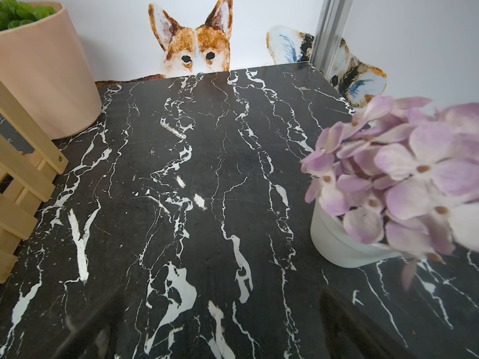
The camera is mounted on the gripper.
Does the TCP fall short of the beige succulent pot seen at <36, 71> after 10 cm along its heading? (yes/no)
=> Yes
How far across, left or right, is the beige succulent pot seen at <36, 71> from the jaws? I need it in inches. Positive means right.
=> -8.1
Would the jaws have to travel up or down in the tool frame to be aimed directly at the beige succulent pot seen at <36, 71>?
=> up
